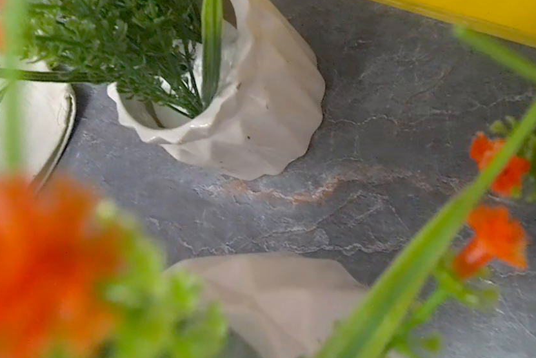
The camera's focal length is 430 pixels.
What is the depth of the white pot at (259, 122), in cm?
20.4
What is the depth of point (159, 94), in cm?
17.8
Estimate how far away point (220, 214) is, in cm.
27.2
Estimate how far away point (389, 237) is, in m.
0.23
